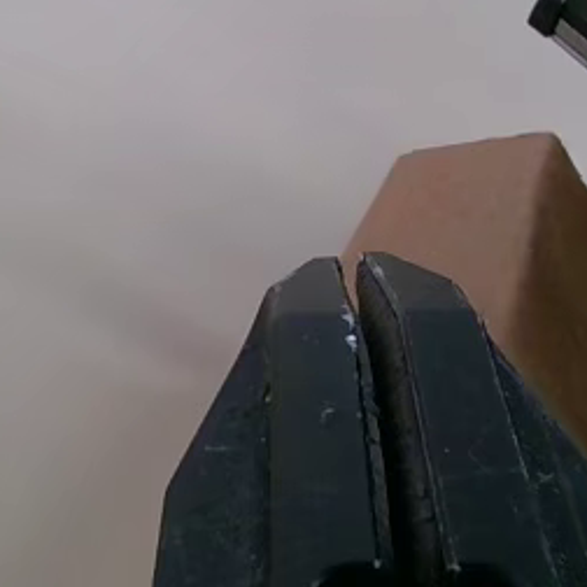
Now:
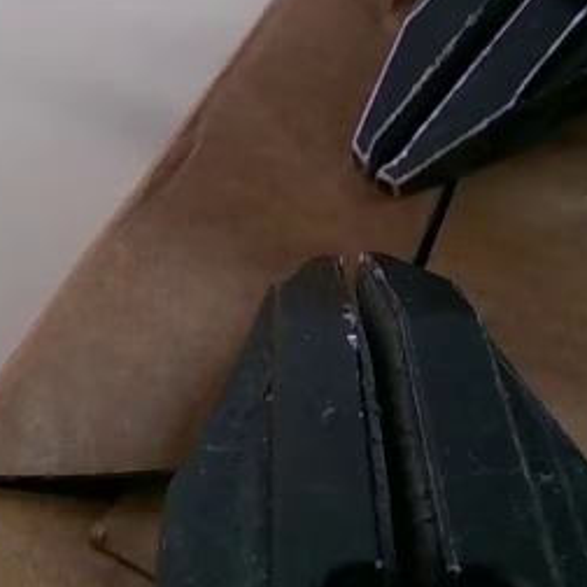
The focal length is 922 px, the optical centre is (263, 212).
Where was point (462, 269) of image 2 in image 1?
hidden
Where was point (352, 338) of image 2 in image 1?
on the gripper
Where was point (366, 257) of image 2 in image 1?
on the gripper
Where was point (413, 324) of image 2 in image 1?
on the gripper
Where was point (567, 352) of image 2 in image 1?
hidden
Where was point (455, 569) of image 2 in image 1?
on the gripper
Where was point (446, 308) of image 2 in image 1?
on the gripper
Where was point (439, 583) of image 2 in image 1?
on the gripper
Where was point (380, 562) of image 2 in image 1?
on the gripper
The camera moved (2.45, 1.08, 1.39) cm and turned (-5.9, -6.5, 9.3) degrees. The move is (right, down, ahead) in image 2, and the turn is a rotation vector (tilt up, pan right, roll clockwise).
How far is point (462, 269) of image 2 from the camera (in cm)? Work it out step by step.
In image 1: hidden, so can't triangulate
Depth by eye ≈ 10.9 cm
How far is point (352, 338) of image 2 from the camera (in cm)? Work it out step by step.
In image 1: it moves with the camera, so can't triangulate
Depth by eye ≈ 7.5 cm
